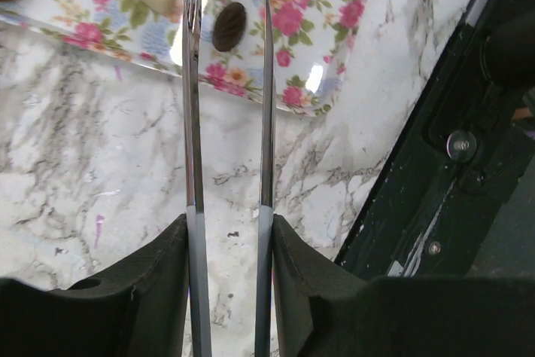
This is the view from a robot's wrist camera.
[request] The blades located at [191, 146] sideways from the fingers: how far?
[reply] 0.6 in to the left, roughly.
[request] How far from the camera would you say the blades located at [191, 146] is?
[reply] Roughly 5.4 in.
